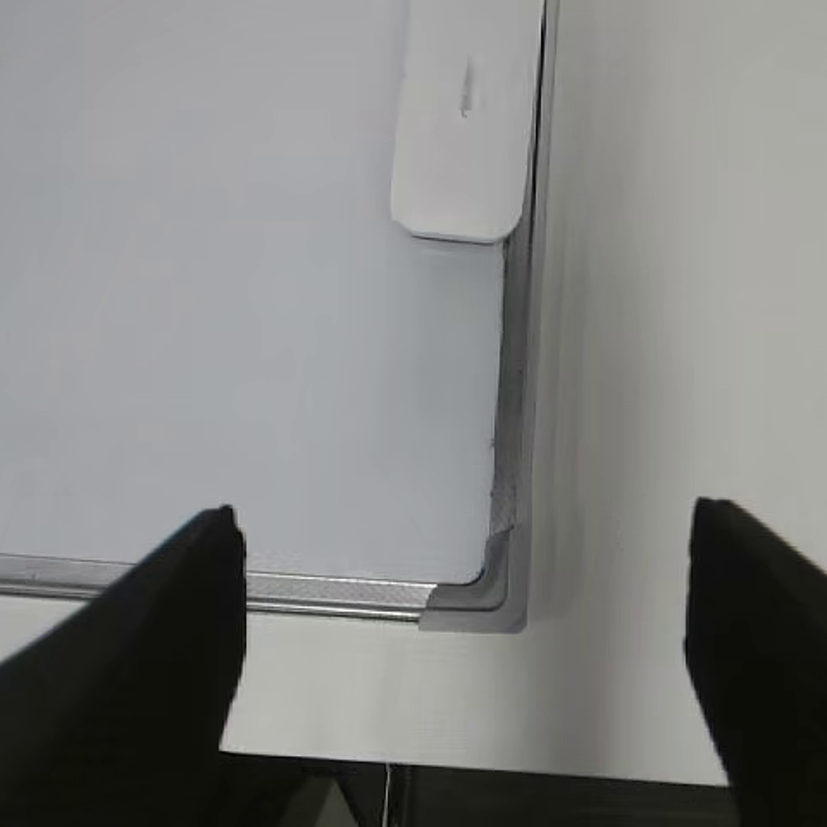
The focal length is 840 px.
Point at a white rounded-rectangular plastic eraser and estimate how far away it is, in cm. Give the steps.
Pixel: (472, 50)
Opposite edges: (398, 110), (532, 123)
Size in pixels = √((532 − 398)² + (123 − 110)²) = 135 px
Actual size ≈ 6.6 cm
Depth = focal length × actual size ÷ size in pixels = 840 × 6.6 ÷ 135 = 41.1 cm
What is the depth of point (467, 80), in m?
0.417
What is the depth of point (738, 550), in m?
0.102
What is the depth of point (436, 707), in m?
0.397
